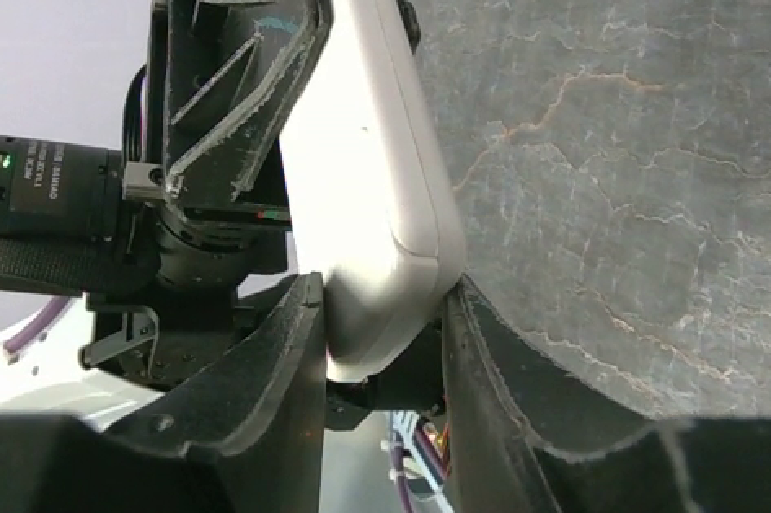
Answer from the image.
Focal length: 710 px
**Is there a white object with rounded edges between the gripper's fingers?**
Yes, a white object with rounded edges is between the fingers.

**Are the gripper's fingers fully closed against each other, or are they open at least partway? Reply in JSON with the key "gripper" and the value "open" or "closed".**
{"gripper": "open"}

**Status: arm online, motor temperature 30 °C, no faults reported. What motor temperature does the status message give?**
30 °C

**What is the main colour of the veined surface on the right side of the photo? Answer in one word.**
Grey

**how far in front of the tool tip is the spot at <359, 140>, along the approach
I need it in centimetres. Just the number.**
1.9

